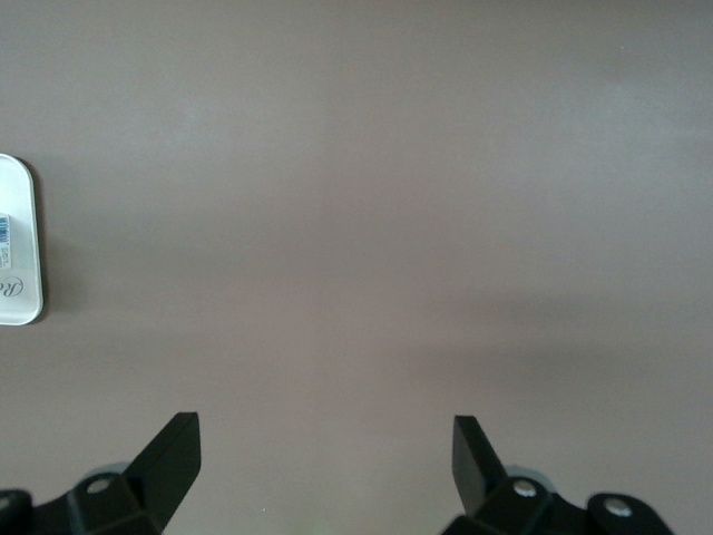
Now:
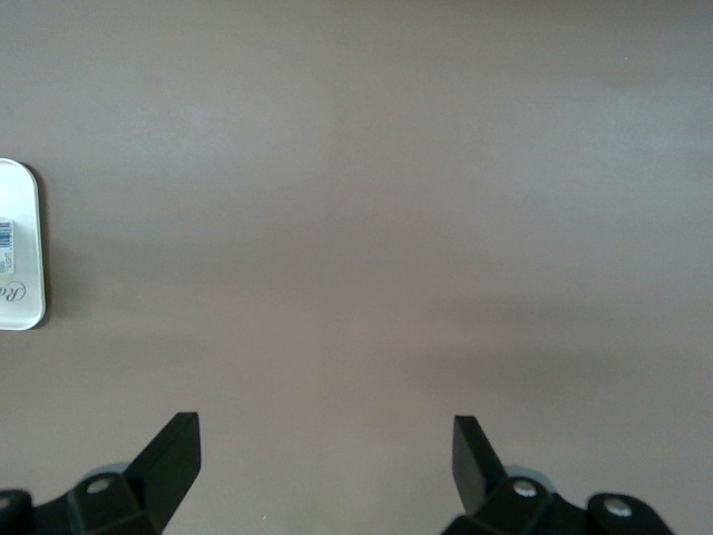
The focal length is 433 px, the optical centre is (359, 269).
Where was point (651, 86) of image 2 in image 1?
[647, 75]
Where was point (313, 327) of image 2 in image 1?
[310, 320]
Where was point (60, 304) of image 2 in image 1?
[58, 299]
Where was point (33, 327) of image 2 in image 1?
[31, 322]
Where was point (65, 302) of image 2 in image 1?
[62, 297]
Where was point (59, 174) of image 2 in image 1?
[55, 169]
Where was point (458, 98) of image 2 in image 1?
[453, 89]
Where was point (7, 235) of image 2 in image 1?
[3, 230]
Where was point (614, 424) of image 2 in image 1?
[612, 415]
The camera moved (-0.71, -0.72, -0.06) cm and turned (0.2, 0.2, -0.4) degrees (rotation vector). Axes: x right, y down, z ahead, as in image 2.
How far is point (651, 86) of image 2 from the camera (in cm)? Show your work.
Same point in image 1: (647, 75)
Lens distortion: small
With the camera's turn undone = (647, 75) rotated by (-0.2, -0.2, 0.4) degrees = (646, 79)
Shift in y = 79 - 86 = -7 px, too small to triangulate
Depth ≈ 52.0 cm
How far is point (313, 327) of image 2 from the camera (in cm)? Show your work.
Same point in image 1: (310, 320)
Lens distortion: small
With the camera's turn undone = (310, 320) rotated by (-0.2, -0.2, 0.4) degrees = (308, 321)
Shift in y = 321 - 327 = -6 px, too small to triangulate
Depth ≈ 56.8 cm
